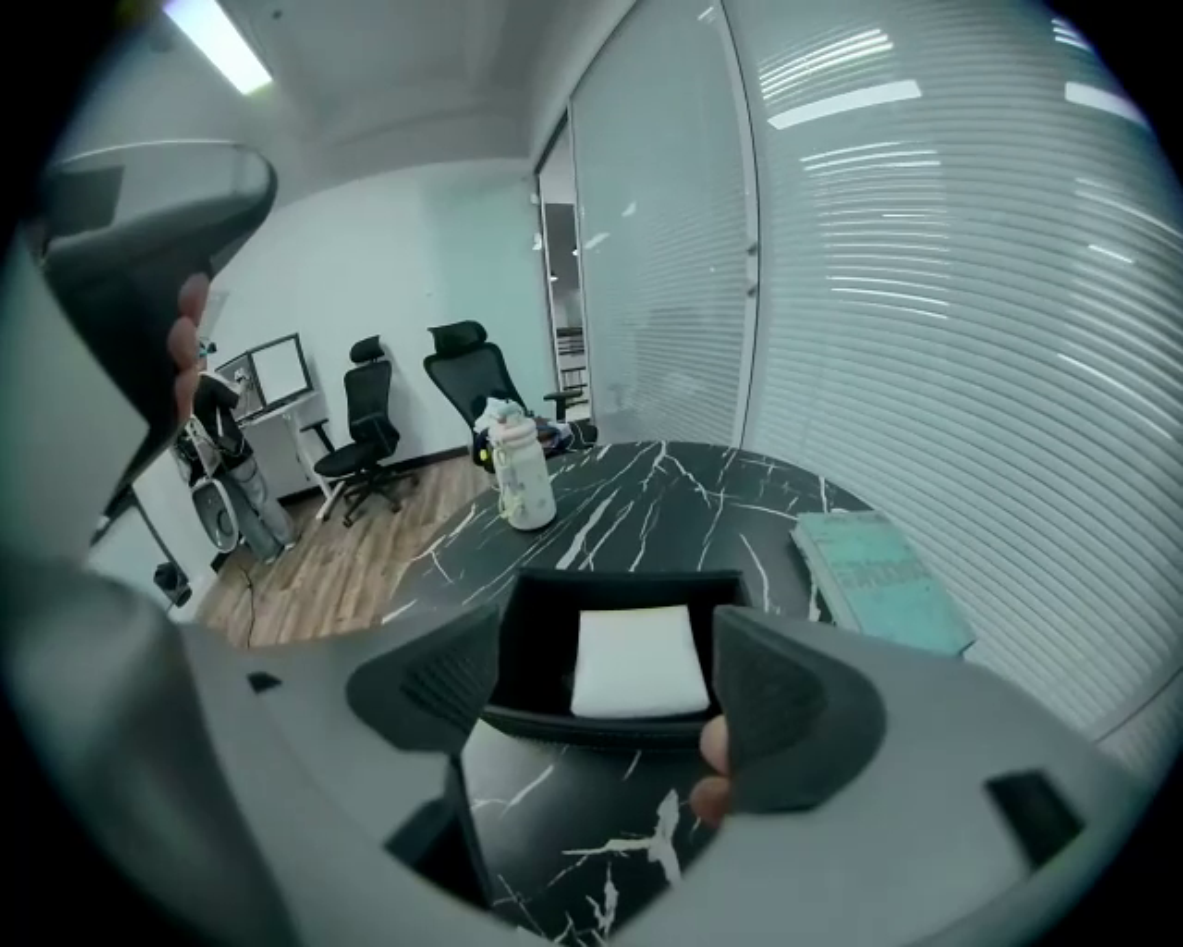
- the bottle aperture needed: 7 cm
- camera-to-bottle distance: 37 cm
